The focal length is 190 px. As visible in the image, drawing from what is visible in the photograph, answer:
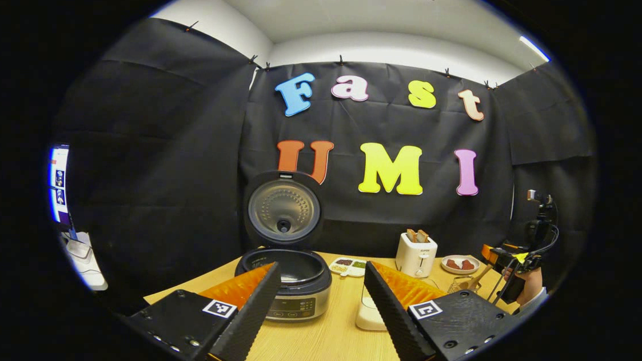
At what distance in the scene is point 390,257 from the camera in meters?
0.843

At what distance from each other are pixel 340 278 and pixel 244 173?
0.792 metres

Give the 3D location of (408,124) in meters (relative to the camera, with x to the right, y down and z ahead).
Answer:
(0.497, -0.368, 0.914)

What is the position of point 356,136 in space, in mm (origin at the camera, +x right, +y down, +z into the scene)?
(192, -277, 957)

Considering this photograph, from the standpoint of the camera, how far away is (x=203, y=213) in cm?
79.0

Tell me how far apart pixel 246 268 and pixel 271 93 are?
1.147 m

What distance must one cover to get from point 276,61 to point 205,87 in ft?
2.191

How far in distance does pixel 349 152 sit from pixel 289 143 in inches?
13.40

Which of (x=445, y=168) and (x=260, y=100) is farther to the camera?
(x=260, y=100)

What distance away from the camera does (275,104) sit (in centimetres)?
104.7

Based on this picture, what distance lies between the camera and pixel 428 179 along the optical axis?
2.830ft

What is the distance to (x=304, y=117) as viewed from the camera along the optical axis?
1.012 meters

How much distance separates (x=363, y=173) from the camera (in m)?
0.926

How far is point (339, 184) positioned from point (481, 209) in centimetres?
88.6

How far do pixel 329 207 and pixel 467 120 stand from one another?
3.536ft

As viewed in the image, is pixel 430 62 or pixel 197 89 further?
pixel 430 62

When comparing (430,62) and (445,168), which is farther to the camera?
(430,62)

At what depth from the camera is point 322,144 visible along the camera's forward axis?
972 mm

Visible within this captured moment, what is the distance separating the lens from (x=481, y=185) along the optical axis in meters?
0.765

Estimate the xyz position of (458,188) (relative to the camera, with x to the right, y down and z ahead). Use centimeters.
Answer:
(75.9, 4.7, 80.0)

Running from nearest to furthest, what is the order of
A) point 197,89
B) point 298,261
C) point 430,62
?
point 298,261, point 197,89, point 430,62

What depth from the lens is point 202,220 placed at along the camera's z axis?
78.1cm

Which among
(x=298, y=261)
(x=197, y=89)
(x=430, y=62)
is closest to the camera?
(x=298, y=261)
